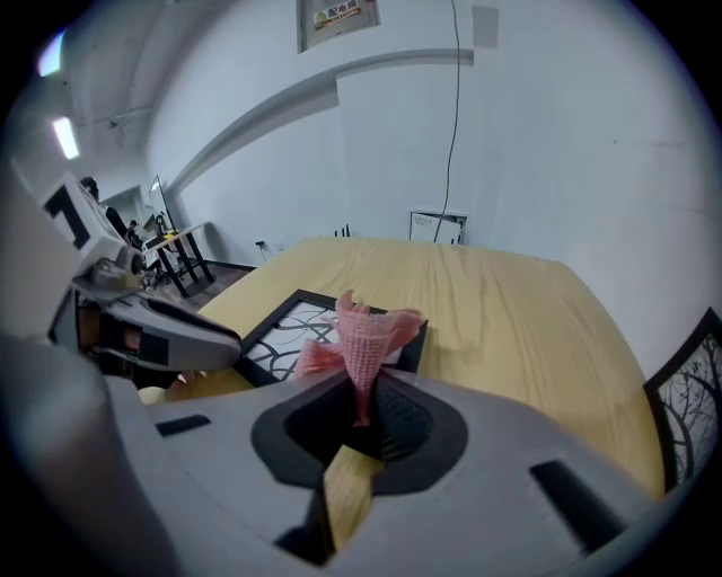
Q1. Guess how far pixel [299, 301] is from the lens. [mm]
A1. 186

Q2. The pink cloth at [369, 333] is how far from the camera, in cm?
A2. 8.4

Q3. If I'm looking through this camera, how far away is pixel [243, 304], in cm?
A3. 20.6

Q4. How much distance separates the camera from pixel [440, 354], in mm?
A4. 127

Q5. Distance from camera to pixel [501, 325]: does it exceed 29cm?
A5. nope

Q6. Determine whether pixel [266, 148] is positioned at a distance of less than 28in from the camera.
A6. nope

